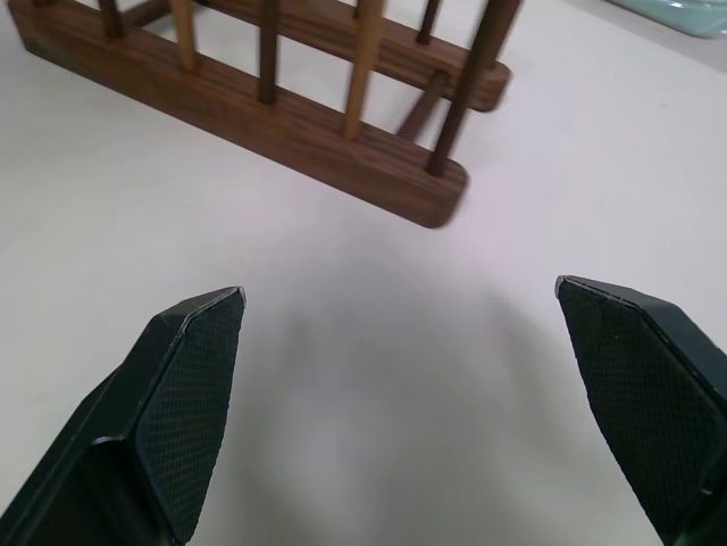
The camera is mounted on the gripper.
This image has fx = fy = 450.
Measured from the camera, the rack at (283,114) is 17.0 centimeters away.
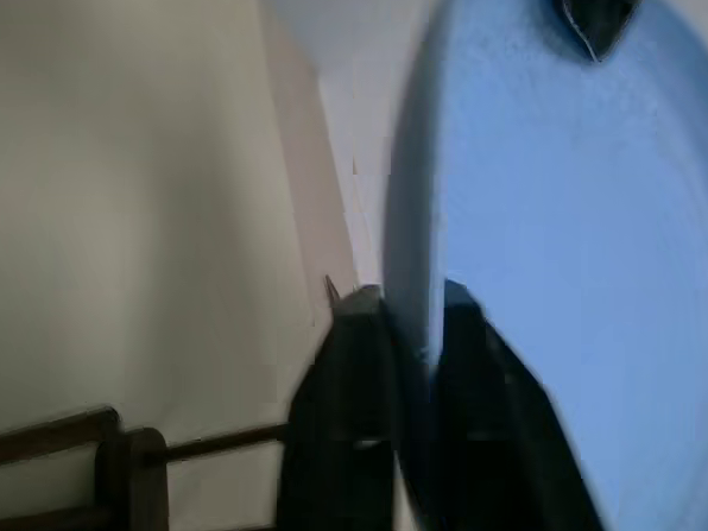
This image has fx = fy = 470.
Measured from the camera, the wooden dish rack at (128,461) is 19.2 centimeters away.
